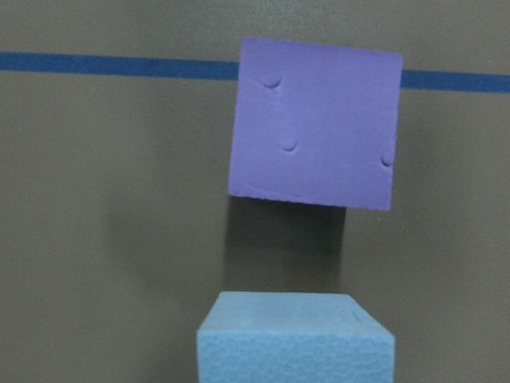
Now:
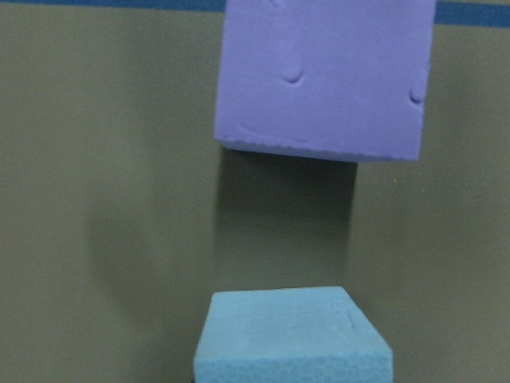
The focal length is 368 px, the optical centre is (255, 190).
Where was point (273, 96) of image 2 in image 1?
[274, 161]
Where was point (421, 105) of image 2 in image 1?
[390, 168]
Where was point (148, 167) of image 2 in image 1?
[168, 209]
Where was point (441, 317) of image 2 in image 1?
[422, 339]
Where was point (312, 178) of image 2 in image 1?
[308, 218]
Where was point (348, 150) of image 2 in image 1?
[333, 203]
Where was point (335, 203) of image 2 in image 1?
[328, 239]
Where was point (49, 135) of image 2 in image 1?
[83, 182]
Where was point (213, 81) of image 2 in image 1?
[223, 137]
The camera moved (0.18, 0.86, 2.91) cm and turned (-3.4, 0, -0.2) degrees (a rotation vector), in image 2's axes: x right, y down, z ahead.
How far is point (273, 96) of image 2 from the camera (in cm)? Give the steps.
Same point in image 1: (274, 161)
Lens distortion: small
With the camera's turn undone = (274, 161) rotated by (3.4, 0, 0.2) degrees = (274, 139)
Parallax in y = 139 − 96 = 43 px
Pixels from centre = 139 − 190 = -51 px
Depth = (focal length × move down − pixels from centre × move ahead) ÷ parallax = (368 × 0.86 − (-51) × 2.91) ÷ 43 = (316.48 − (-148.41)) ÷ 43 = 464.89 ÷ 43 = 10.8 cm
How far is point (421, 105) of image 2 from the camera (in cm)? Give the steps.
Same point in image 1: (390, 168)
Lens distortion: small
With the camera's turn undone = (390, 168) rotated by (3.4, 0, 0.2) degrees = (391, 146)
Parallax in y = 146 − 105 = 41 px
Pixels from centre = 146 − 190 = -44 px
Depth = (focal length × move down − pixels from centre × move ahead) ÷ parallax = (368 × 0.86 − (-44) × 2.91) ÷ 41 = (316.48 − (-128.04)) ÷ 41 = 444.52 ÷ 41 = 10.8 cm
